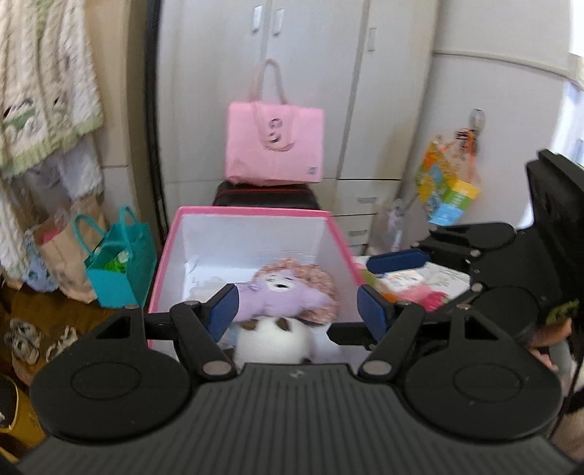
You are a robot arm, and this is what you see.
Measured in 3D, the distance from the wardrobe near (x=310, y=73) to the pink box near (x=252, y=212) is 72 cm.
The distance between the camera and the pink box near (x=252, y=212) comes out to 36 cm.
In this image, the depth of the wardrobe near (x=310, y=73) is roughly 85 cm.
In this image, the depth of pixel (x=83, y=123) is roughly 66 cm.
